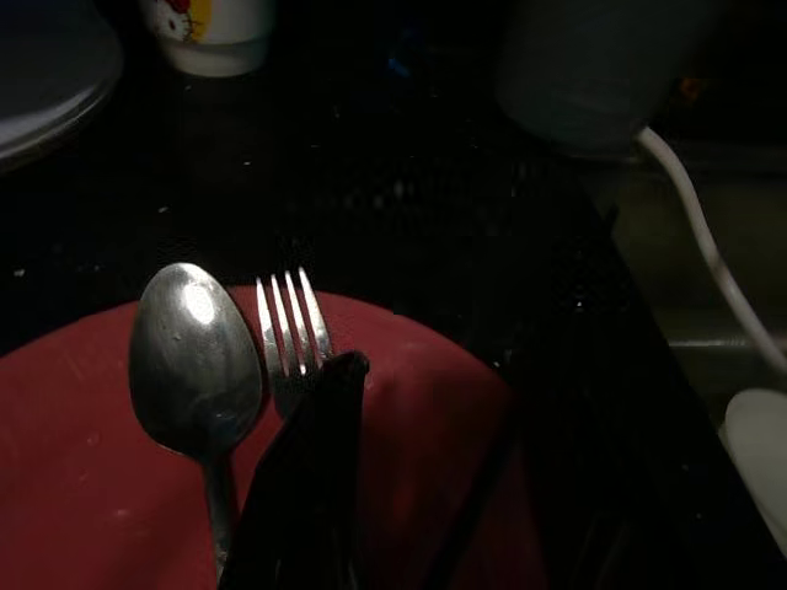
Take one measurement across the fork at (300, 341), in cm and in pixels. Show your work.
True size: about 2.3 cm
Endpoints: (263, 348), (328, 336)
Size in pixels = sqrt((328 - 263)^2 + (348 - 336)^2) = 66 px
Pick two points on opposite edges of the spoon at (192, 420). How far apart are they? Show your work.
True size: about 3.4 cm
Endpoints: (139, 420), (253, 420)
Size in pixels = 253 - 139 = 114 px
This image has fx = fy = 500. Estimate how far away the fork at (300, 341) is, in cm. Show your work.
Depth = focal length * true size / size in pixels = 500 * 2.3 / 66 = 17.4 cm
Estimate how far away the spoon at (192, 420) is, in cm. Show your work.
Depth = focal length * true size / size in pixels = 500 * 3.4 / 114 = 14.9 cm
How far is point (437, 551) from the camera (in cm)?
14.0
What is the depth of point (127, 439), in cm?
14.7
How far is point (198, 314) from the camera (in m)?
0.164
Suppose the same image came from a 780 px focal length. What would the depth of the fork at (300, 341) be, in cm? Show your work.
Depth = focal length * true size / size in pixels = 780 * 2.3 / 66 = 27.2 cm
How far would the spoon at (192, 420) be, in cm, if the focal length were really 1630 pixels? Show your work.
Depth = focal length * true size / size in pixels = 1630 * 3.4 / 114 = 48.6 cm
